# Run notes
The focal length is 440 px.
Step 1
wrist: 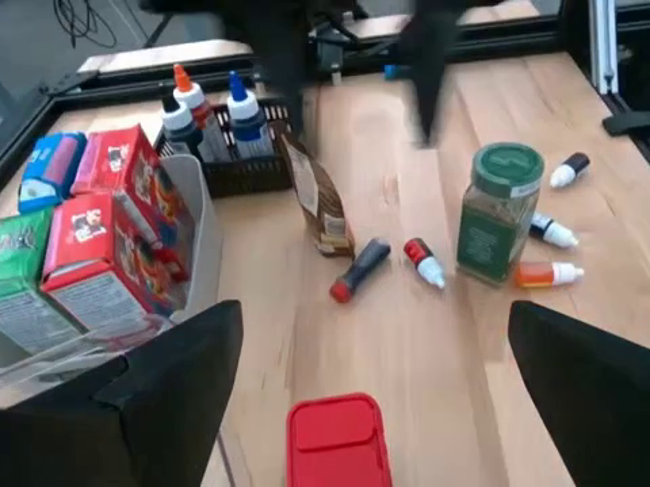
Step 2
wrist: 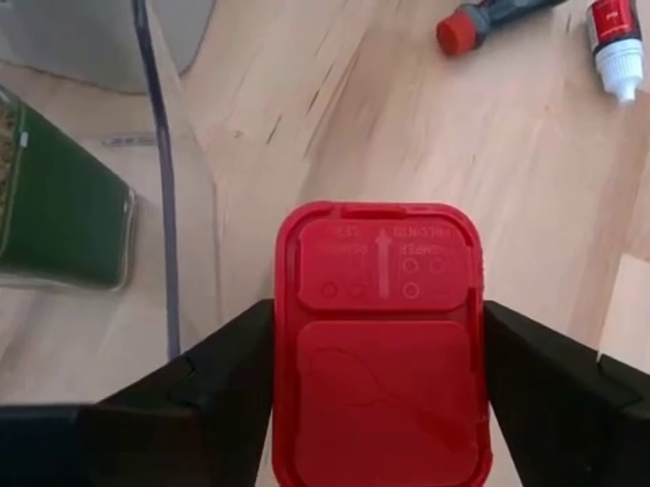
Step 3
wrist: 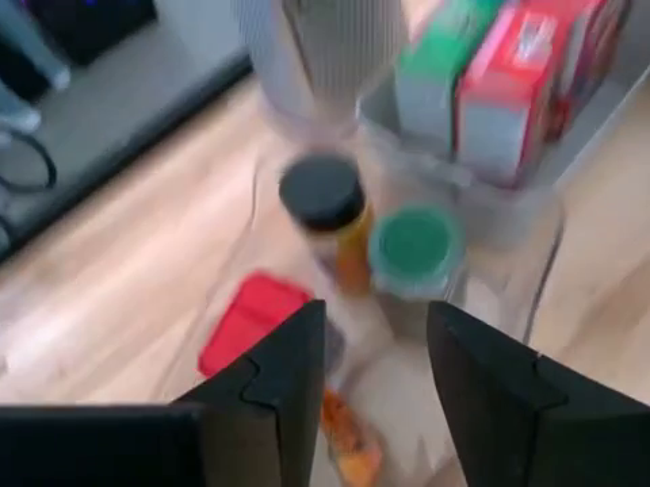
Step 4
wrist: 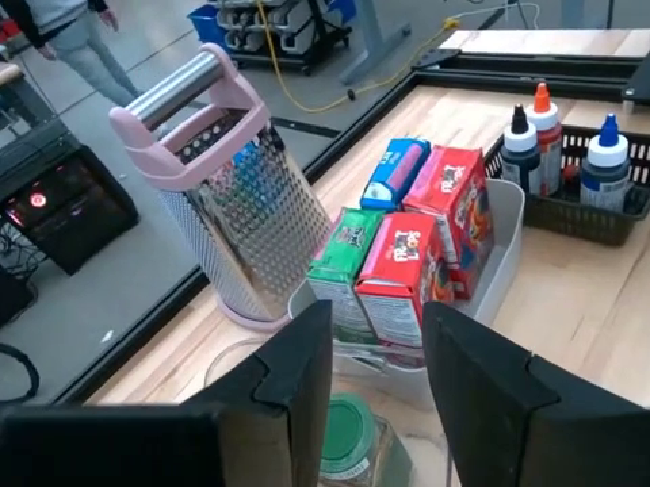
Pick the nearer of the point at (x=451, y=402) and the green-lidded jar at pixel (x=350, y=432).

the point at (x=451, y=402)

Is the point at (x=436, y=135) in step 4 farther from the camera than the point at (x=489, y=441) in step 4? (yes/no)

yes

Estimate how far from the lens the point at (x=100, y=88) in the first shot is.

about 661mm

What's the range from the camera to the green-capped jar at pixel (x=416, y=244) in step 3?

about 212mm

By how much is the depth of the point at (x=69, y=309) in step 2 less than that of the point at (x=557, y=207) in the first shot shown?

222mm

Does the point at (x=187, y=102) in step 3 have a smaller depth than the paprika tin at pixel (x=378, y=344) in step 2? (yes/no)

no

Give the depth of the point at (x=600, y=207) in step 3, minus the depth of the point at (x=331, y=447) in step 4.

71mm

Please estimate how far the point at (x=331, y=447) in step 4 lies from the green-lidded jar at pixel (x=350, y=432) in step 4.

about 13mm

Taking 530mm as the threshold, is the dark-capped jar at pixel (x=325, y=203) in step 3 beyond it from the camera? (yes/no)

no

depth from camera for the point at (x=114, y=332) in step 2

about 171mm

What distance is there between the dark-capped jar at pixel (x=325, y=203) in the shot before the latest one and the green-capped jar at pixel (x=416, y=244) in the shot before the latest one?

about 52mm

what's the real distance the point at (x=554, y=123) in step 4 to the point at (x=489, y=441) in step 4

about 402mm

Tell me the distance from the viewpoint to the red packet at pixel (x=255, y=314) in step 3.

about 242mm

